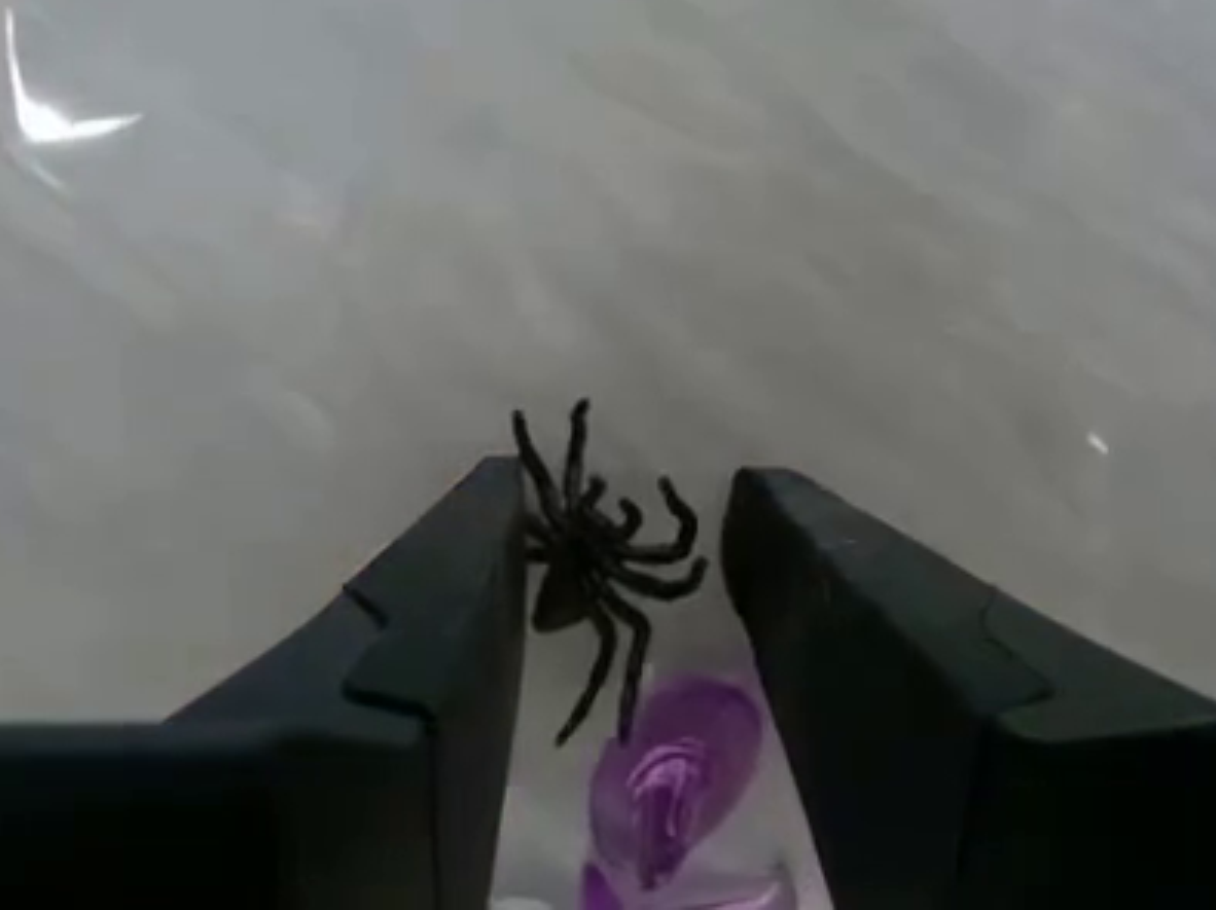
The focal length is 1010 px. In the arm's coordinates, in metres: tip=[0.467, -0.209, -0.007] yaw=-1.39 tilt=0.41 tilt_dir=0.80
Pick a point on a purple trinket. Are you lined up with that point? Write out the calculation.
Purple trinket: pixel (655, 744)
Where the gripper would land: (656, 521)
Gap right in the picture ≈ 0.001 m
Gap up in the picture ≈ -0.021 m
Picture right, in the arm's axes = (cos(yaw), sin(yaw)) = (cos(-1.39), sin(-1.39)) = (0.180, -0.984)
Picture up, in the arm's axes = (-sin(yaw), cos(yaw)) = (0.984, 0.180)
Move = gap right * picture right + gap up * picture up = 0.001 * (0.180, -0.984) + (-0.021) * (0.984, 0.180) = (-0.020, -0.005) m
Goal = tip + move = (0.467, -0.209) + (-0.020, -0.005) = (0.447, -0.214) m
Distance to move = sqrt((-0.020)^2 + (-0.005)^2) = 0.021 m
Lined up (within 0.02 m)? 0.021 >= 0.02, so no
